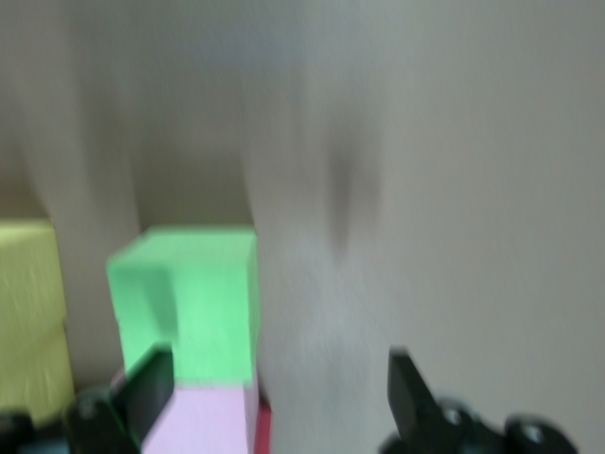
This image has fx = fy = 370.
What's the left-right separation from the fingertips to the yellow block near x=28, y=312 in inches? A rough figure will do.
left: 5 in

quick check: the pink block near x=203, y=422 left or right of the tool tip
left

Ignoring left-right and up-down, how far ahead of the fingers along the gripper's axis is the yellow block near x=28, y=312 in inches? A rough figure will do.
1 in

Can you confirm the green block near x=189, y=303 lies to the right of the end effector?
no

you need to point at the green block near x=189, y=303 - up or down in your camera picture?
up

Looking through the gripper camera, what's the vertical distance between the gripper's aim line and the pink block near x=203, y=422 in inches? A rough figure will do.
down: 1 in

